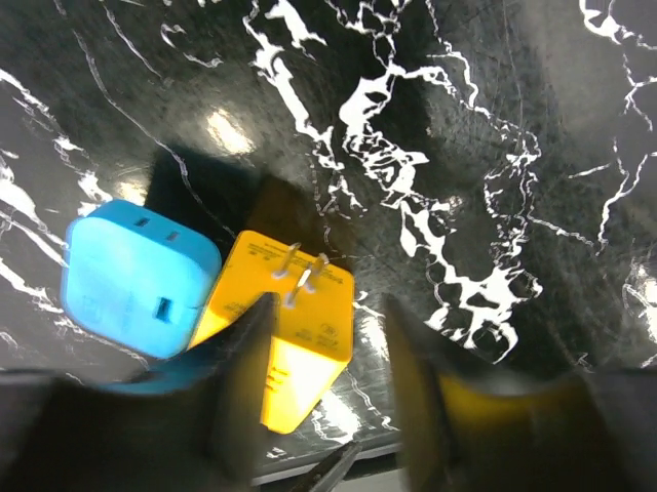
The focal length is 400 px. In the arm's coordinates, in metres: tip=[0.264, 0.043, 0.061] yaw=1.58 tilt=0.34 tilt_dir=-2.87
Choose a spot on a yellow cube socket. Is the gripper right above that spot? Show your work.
Yellow cube socket: at (313, 337)
Going straight down, the gripper lands at: (338, 235)
Error right in the image ≈ -0.006 m
Error up in the image ≈ -0.018 m
Image right, in the arm's axes = (cos(yaw), sin(yaw)) = (cos(1.58), sin(1.58)) = (-0.009, 1.000)
Image up, in the arm's axes = (-sin(yaw), cos(yaw)) = (-1.000, -0.009)
Move = error right × image right + error up × image up = -0.006 × (-0.009, 1.000) + (-0.018) × (-1.000, -0.009) = (0.018, -0.006) m
New position = tip + move = (0.264, 0.043) + (0.018, -0.006) = (0.282, 0.037) m
Distance to move = √(0.018² + (-0.006)²) = 0.019 m
Lined up (within 0.02 m)? 0.019 < 0.02, so yes
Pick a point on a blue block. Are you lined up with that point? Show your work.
Blue block: at (142, 272)
Going straight down, the gripper lands at: (338, 235)
Error right in the image ≈ -0.074 m
Error up in the image ≈ 0.007 m, ignoring height (the point only appears below the landing spot because of the viewpoint)
Image right, in the arm's axes = (cos(yaw), sin(yaw)) = (cos(1.58), sin(1.58)) = (-0.009, 1.000)
Image up, in the arm's axes = (-sin(yaw), cos(yaw)) = (-1.000, -0.009)
Move = error right × image right + error up × image up = -0.074 × (-0.009, 1.000) + 0.007 × (-1.000, -0.009) = (-0.006, -0.074) m
New position = tip + move = (0.264, 0.043) + (-0.006, -0.074) = (0.258, -0.031) m
Distance to move = √((-0.006)² + (-0.074)²) = 0.074 m
Lined up (within 0.02 m)? 0.074 ≥ 0.02, so no
